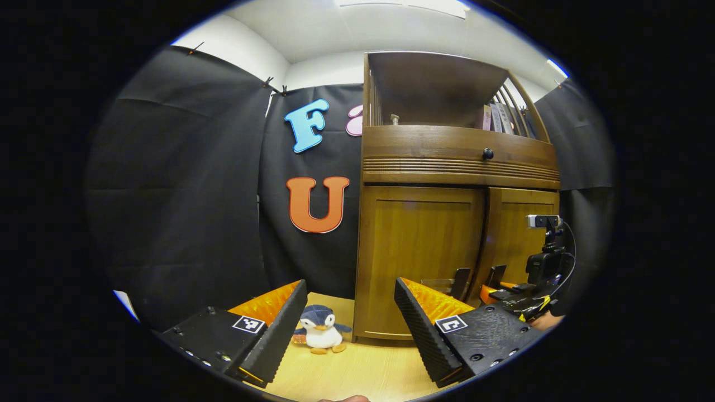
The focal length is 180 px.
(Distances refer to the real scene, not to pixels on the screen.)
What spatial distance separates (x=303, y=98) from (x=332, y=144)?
1.391 feet

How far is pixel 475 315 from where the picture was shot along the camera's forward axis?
0.197 feet

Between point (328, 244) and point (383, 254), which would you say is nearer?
point (383, 254)

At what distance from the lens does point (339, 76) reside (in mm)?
923

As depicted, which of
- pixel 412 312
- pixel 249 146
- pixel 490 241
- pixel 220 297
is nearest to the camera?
pixel 412 312

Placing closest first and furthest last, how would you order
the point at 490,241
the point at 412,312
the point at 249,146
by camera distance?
the point at 412,312
the point at 490,241
the point at 249,146

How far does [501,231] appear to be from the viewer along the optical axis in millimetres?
292

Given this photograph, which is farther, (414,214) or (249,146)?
(249,146)

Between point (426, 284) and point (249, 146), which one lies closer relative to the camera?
point (426, 284)

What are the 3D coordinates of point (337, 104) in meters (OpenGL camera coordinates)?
(-0.099, 0.599, -0.822)

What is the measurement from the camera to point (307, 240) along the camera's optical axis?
2.717 feet

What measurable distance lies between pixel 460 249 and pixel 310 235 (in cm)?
67.0

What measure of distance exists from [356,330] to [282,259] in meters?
0.613

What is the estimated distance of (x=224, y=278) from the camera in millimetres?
550

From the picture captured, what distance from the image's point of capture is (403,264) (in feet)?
1.144

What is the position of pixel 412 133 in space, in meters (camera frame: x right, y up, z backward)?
(0.117, 0.164, -0.334)

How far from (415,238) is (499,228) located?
0.197 m

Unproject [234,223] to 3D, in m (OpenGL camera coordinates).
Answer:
(-0.529, -0.099, -0.647)

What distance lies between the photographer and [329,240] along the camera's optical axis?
0.816 metres

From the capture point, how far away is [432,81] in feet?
1.784

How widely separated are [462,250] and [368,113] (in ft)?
1.425

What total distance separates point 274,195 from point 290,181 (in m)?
0.112

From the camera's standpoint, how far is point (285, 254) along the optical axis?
85.3 centimetres
